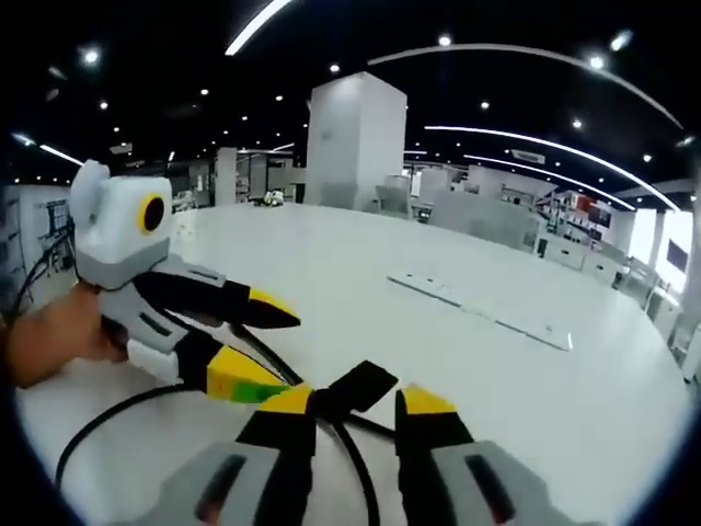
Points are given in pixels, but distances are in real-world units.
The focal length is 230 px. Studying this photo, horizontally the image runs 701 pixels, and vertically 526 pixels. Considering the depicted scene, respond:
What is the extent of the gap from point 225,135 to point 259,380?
6604 millimetres

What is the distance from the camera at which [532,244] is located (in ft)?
4.970

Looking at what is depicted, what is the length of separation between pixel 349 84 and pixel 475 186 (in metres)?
4.818

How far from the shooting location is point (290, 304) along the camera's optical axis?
0.268 m

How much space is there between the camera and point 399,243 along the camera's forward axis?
57.4 cm

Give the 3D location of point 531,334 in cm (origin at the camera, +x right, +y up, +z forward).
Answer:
(22.5, -7.0, 22.0)

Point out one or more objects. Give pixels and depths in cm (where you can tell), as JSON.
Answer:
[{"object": "white pillar", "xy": [353, 137], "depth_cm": 244.1}, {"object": "strap", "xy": [359, 384], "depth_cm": 16.1}, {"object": "cable", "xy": [99, 422]}]

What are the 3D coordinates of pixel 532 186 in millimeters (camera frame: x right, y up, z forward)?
(4905, 2515, 4490)

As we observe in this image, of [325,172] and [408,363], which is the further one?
[325,172]

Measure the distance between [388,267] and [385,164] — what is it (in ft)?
9.618

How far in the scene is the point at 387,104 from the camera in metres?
2.485

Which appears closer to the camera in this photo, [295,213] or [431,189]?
[295,213]

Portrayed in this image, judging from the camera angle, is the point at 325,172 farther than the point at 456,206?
Yes

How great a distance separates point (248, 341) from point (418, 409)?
17.1cm

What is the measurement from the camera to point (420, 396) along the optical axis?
9.3 cm

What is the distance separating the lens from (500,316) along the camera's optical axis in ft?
0.861

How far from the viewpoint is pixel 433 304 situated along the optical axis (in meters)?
0.291

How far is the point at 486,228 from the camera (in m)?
0.839
